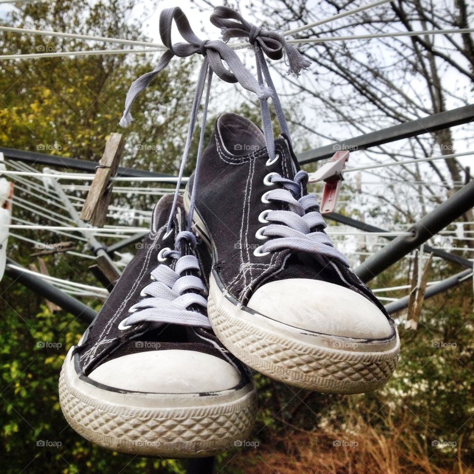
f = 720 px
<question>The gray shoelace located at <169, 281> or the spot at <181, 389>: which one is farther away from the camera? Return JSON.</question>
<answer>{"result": "gray shoelace located at <169, 281>"}</answer>
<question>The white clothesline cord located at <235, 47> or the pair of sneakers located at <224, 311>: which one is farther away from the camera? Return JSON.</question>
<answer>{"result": "white clothesline cord"}</answer>
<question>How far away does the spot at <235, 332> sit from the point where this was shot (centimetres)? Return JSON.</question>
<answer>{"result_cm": 36.6}</answer>
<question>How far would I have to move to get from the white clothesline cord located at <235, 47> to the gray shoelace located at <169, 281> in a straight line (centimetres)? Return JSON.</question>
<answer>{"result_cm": 18.0}</answer>
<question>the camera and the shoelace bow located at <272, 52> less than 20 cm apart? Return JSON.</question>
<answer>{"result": false}</answer>
